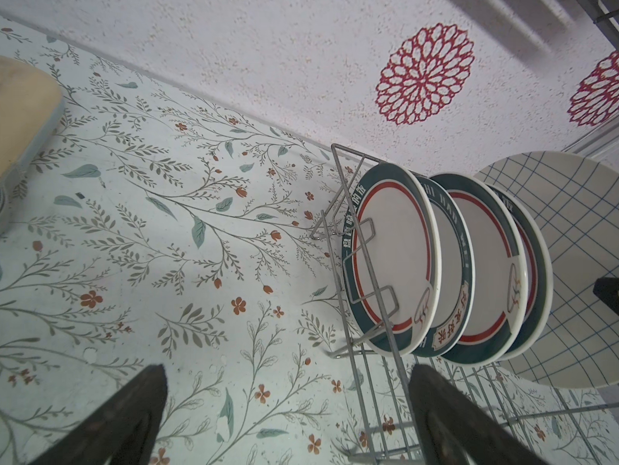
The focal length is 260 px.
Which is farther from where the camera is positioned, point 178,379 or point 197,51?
point 197,51

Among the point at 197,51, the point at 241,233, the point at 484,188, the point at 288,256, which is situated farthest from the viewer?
the point at 197,51

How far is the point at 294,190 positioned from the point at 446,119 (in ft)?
1.281

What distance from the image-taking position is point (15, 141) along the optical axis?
199 mm

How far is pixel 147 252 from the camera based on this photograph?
9.53 inches

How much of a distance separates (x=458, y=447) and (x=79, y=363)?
0.241m

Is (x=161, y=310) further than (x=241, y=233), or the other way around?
(x=241, y=233)

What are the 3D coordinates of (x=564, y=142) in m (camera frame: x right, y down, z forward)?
(0.602, -0.199, 0.672)

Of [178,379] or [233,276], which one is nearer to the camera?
[178,379]

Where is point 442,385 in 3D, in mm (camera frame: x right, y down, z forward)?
(39, 43, 81)

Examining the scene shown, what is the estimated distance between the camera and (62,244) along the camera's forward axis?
21.1 cm

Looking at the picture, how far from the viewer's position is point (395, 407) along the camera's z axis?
0.983ft

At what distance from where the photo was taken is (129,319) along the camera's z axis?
0.689ft

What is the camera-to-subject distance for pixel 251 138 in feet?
1.384

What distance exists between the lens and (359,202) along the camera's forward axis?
0.328m

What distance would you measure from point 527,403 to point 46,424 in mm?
577

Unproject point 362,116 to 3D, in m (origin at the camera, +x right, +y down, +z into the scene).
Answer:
(0.106, -0.223, 0.545)

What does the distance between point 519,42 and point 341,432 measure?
62.7 centimetres

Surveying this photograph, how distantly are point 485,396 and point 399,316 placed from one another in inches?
9.43

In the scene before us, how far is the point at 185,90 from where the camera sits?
434 mm

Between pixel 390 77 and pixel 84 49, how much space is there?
497 mm

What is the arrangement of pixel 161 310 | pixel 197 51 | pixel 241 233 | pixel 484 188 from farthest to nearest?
pixel 197 51
pixel 241 233
pixel 484 188
pixel 161 310

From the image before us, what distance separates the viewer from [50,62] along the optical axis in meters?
0.305
